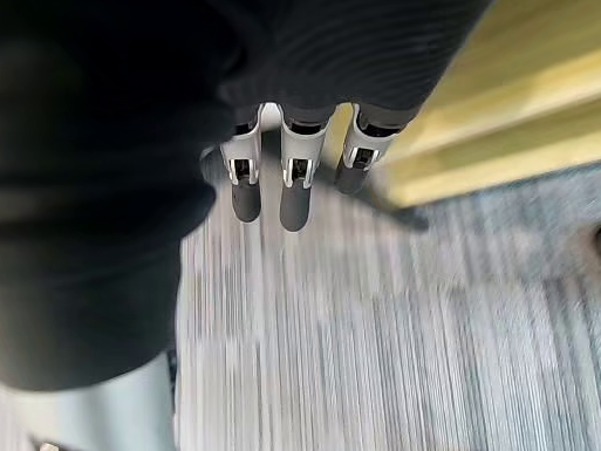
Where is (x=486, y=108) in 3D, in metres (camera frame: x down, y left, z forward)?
(-0.101, -0.159, 0.320)

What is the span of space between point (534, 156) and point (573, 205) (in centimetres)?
12.1

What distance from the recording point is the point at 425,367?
0.590m

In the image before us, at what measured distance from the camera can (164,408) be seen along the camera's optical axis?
59mm

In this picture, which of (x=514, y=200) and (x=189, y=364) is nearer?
(x=514, y=200)

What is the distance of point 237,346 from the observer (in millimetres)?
811

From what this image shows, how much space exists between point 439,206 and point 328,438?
467 millimetres

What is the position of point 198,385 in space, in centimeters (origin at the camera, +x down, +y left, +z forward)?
(40.5, 25.7, 86.3)

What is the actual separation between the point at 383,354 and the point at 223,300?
40.9cm

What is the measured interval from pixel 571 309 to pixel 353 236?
335 millimetres

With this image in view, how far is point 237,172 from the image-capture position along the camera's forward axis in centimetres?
13.3

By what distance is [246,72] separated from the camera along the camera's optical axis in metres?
0.061

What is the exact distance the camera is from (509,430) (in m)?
0.519

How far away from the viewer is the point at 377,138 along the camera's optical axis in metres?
0.126

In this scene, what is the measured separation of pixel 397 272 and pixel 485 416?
0.796 ft

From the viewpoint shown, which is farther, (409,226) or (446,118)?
(409,226)

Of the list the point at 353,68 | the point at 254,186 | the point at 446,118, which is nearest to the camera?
the point at 353,68

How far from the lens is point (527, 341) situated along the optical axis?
1.718 feet

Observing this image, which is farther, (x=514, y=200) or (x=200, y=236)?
(x=200, y=236)

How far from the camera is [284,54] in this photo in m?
0.063

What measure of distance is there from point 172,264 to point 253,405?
2.642 feet

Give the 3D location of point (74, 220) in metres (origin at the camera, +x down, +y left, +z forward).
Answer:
(-0.001, 0.030, 0.044)

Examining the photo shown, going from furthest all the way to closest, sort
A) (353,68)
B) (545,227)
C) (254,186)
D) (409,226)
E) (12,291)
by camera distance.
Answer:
(409,226), (545,227), (254,186), (353,68), (12,291)
